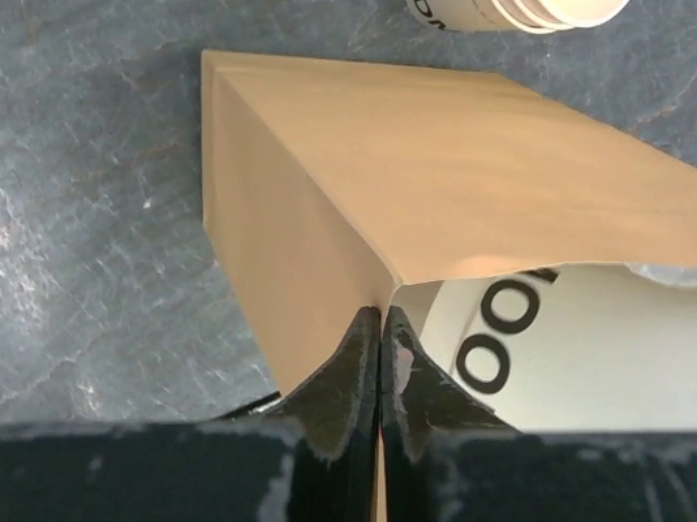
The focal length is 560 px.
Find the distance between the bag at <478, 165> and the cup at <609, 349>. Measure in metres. 0.085 m
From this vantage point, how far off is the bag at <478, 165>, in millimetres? 214 mm
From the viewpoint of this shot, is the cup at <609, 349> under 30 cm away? Yep
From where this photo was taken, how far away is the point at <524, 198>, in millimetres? 190 mm
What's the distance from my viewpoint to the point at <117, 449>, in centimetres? 3.4 cm
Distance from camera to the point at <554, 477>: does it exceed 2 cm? Yep
